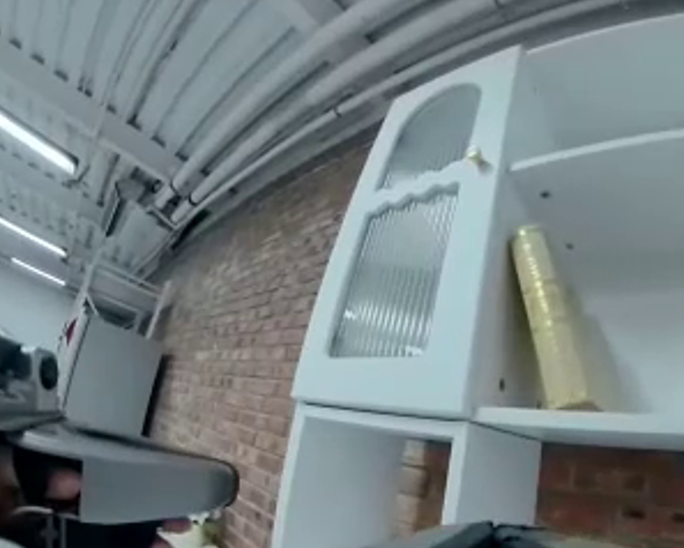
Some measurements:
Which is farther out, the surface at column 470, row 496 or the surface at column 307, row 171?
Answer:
The surface at column 307, row 171.
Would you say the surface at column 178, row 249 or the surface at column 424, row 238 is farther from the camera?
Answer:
The surface at column 178, row 249.
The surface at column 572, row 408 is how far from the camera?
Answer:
24.7 centimeters.
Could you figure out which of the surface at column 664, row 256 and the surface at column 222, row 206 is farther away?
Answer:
The surface at column 222, row 206.
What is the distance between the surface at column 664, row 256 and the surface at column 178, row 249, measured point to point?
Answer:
400.0 centimeters.
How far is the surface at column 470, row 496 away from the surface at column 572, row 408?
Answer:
13.2 centimeters.
